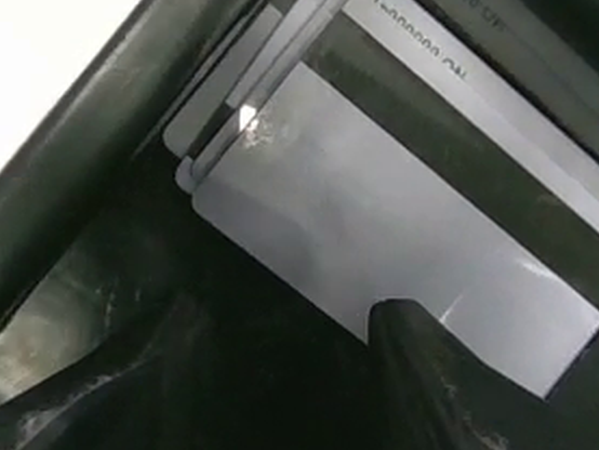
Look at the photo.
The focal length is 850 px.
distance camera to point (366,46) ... 167 millimeters
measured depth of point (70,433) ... 83 millimeters
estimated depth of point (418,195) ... 173 millimeters
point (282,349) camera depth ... 176 millimeters
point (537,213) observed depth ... 179 millimeters
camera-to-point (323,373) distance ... 178 millimeters
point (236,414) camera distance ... 177 millimeters
